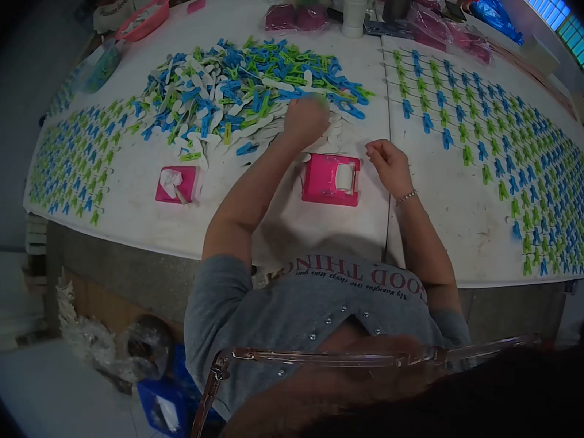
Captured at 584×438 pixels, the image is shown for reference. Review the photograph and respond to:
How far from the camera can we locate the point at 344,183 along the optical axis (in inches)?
17.10

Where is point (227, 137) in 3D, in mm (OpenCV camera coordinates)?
(-150, -190, 481)

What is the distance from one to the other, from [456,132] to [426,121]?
101 millimetres

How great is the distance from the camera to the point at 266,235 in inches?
18.37

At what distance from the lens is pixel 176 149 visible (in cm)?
50.8

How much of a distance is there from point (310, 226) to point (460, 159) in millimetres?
408

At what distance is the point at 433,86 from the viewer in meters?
0.45

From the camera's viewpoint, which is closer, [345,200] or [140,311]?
[345,200]

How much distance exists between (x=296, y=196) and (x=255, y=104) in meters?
0.24

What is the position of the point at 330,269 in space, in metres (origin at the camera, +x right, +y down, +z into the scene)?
(0.051, 0.067, 0.289)

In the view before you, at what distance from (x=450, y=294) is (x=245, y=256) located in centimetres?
36.1

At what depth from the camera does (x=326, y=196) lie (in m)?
0.43

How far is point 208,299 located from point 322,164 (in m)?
0.33

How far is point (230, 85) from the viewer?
45.4cm

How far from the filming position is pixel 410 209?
14.45 inches

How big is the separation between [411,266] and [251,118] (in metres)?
0.47

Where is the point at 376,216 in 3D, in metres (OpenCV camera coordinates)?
(0.177, -0.006, 0.448)

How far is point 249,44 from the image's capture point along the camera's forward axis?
20.53 inches

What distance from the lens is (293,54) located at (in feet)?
1.66

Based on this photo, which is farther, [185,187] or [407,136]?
[185,187]

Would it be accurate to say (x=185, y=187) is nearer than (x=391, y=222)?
No
